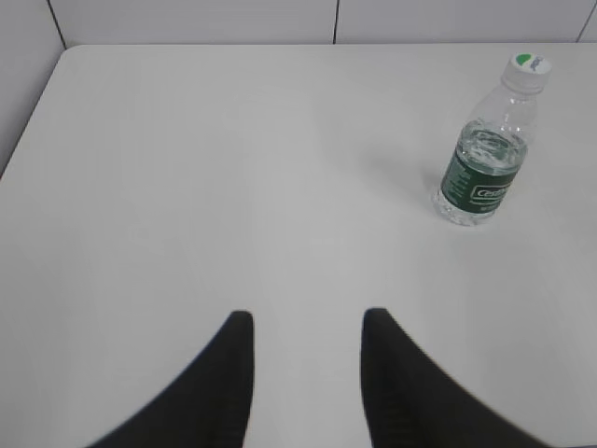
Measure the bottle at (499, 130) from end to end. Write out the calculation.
Physical size ≈ 16.8 cm
Endpoints: (454, 222), (537, 56)
Size in the image = √((537 - 454)² + (222 - 56)²) = 186 px
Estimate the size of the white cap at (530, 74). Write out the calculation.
Physical size ≈ 3.2 cm
Endpoints: (507, 66), (546, 80)
Size in the image = √((546 - 507)² + (80 - 66)²) = 41 px
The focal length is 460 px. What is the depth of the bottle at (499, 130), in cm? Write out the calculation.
Distance from the camera = focal length × physical size / size in the image = 460 × 16.8 / 186 = 41.5 cm
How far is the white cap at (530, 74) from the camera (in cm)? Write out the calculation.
Distance from the camera = focal length × physical size / size in the image = 460 × 3.2 / 41 = 35.9 cm
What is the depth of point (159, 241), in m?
0.458
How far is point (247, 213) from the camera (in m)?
0.481
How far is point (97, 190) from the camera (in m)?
0.505
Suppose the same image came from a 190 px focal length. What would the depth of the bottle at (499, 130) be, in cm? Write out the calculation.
Distance from the camera = focal length × physical size / size in the image = 190 × 16.8 / 186 = 17.2 cm
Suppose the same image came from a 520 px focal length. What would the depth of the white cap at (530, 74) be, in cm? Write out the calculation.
Distance from the camera = focal length × physical size / size in the image = 520 × 3.2 / 41 = 40.6 cm
